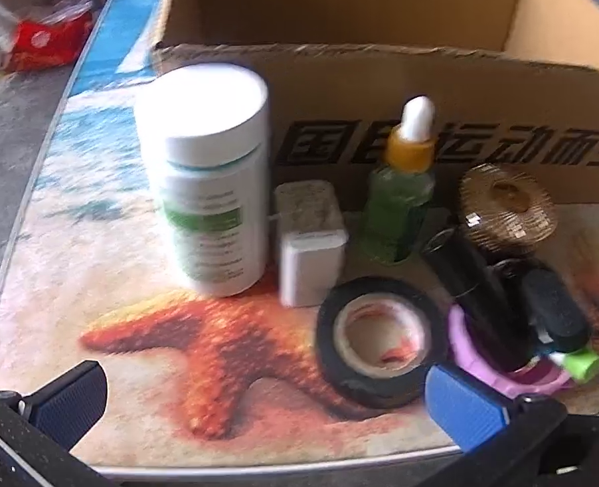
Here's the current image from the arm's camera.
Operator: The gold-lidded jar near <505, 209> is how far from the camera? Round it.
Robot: 26 centimetres.
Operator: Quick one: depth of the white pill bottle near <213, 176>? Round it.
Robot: 20 centimetres.
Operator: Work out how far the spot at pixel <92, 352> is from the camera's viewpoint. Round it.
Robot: 24 centimetres.
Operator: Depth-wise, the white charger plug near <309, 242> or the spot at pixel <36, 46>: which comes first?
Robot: The white charger plug near <309, 242>.
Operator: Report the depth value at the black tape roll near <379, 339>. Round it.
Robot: 25 centimetres.
